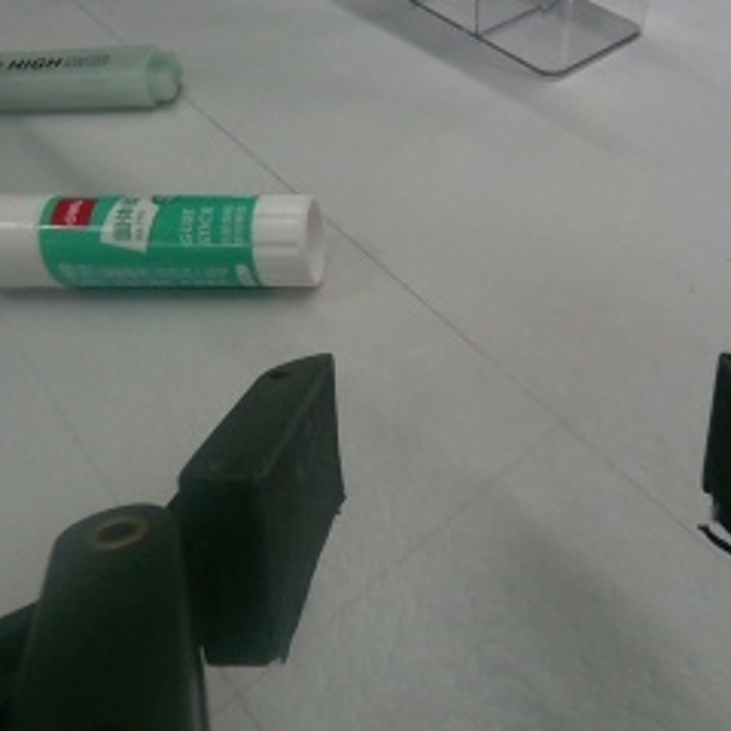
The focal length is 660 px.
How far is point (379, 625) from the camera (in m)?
0.14
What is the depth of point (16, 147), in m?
0.23
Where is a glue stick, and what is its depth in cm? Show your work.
Position in the image: (22, 239)
Endpoints: (135, 199), (135, 284)
Apparent size = 284 − 199 = 85 px
Physical size ≈ 2.2 cm
Depth = focal length × physical size / apparent size = 660 × 2.2 / 85 = 17.1 cm
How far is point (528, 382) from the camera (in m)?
0.17
